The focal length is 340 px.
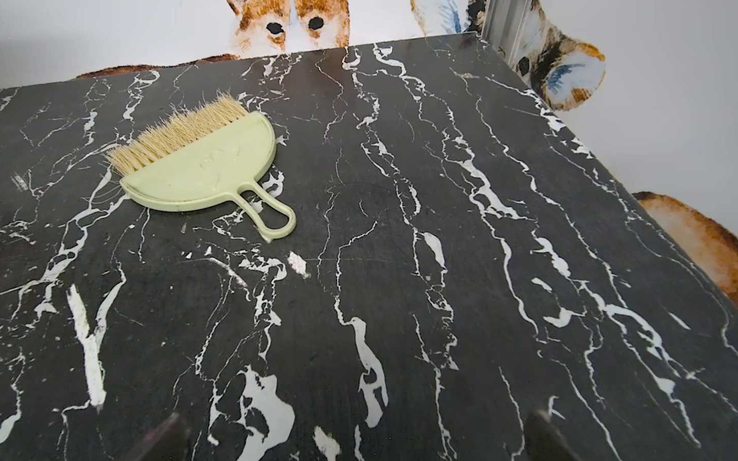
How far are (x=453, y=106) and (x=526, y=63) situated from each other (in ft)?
0.57

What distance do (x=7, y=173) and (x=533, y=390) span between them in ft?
1.31

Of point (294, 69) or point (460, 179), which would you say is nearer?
point (460, 179)

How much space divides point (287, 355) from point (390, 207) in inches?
4.51

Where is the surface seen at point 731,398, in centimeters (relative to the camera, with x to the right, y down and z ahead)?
(17.0, 7.4, 16.4)

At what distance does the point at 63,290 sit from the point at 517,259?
27.7 centimetres

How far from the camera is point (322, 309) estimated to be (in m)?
0.19

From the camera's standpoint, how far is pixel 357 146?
28.3cm

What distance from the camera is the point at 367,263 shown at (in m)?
0.21

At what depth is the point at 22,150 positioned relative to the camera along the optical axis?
0.29 meters

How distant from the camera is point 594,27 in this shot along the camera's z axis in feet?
1.07

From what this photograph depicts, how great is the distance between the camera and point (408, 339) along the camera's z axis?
182 millimetres

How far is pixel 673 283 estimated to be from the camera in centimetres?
20.2

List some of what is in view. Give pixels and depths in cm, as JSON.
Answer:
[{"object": "tan brush", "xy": [202, 165], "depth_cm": 25.6}]

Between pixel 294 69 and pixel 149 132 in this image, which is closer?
pixel 149 132

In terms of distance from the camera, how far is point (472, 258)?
21.3cm

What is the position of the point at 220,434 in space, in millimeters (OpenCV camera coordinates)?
(-69, 88, 155)

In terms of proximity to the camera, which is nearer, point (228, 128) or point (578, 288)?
point (578, 288)
